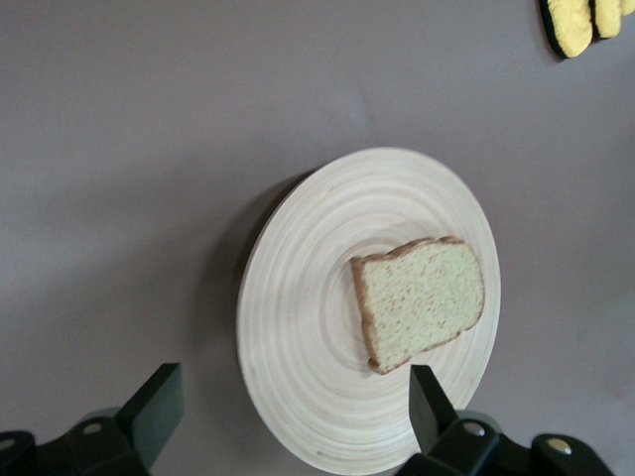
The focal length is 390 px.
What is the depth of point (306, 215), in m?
0.317
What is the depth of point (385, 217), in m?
0.373
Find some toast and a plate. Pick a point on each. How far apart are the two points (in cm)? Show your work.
Toast: pixel (421, 300), depth ≈ 38.1 cm
Plate: pixel (308, 327), depth ≈ 33.9 cm
Gap across the image ≈ 11.2 cm
Depth gap = 38.1 - 33.9 = 4.2 cm
Straight-line distance = sqrt(gap across the image^2 + depth gap^2) = sqrt(11.2^2 + 4.2^2) = 12.0 cm
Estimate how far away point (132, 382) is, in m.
0.288
